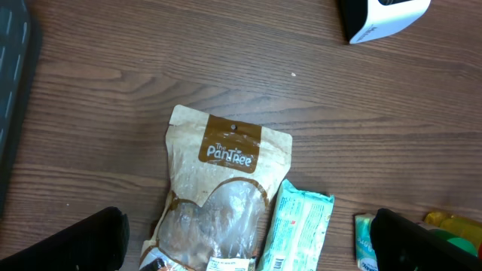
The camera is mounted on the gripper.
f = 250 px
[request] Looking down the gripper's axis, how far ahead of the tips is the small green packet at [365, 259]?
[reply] 14.9 cm
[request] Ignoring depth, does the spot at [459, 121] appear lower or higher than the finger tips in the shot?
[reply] higher
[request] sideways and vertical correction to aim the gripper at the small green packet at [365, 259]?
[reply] right by 16.6 cm, down by 22.0 cm
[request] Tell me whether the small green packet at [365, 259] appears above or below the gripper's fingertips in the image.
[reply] below
